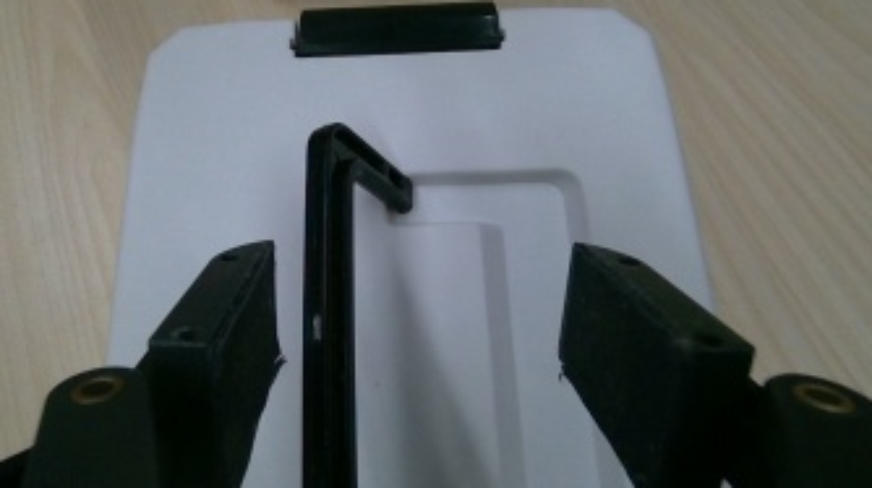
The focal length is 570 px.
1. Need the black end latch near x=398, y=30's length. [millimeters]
Roughly 69 mm
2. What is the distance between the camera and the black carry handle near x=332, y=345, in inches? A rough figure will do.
Roughly 4 in
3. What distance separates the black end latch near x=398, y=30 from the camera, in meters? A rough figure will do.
Roughly 0.19 m
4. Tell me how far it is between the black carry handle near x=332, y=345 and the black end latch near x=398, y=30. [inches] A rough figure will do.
Roughly 5 in
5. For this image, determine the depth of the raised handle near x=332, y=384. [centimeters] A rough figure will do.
Roughly 11 cm
